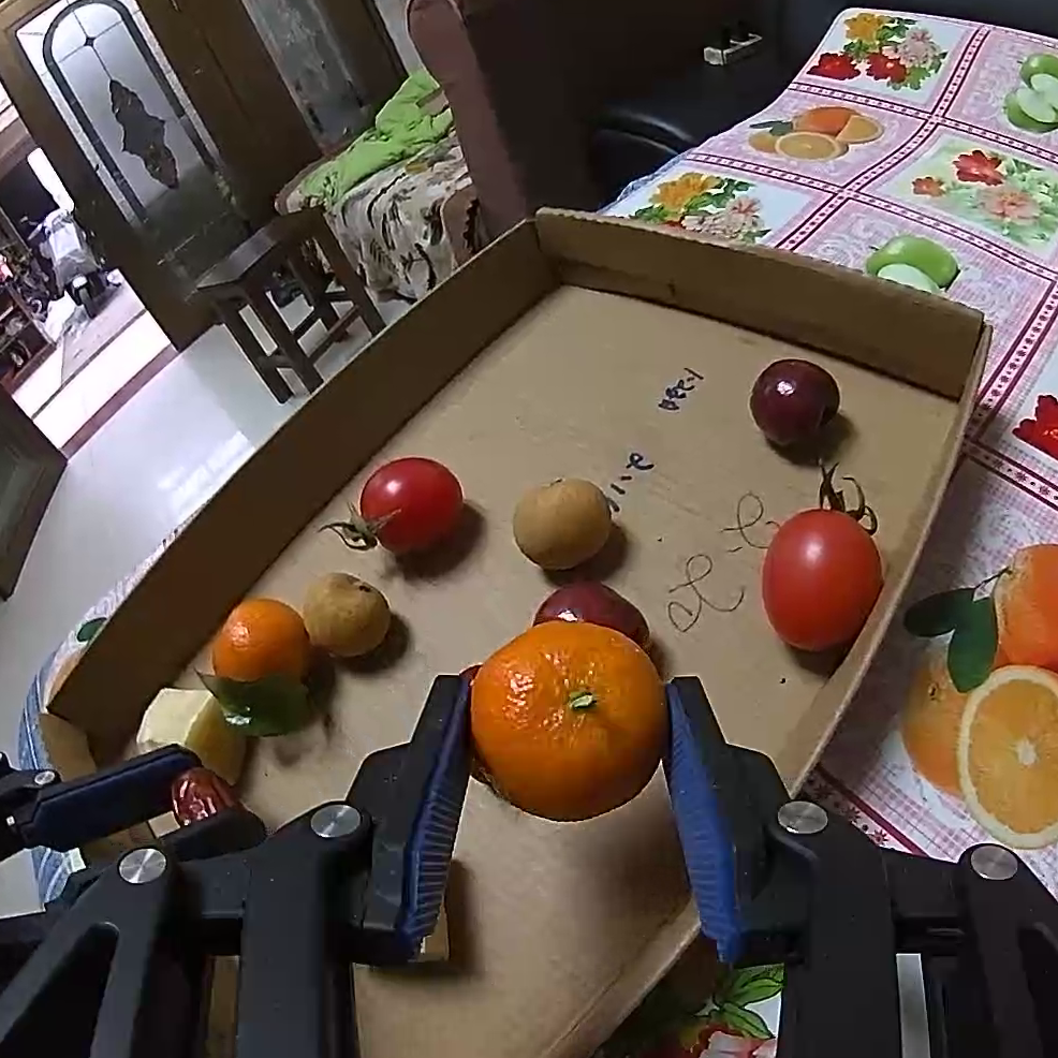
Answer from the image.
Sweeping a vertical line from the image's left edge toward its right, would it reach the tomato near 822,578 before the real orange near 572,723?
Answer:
No.
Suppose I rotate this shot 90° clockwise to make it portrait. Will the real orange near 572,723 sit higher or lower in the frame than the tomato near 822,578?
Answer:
Higher.
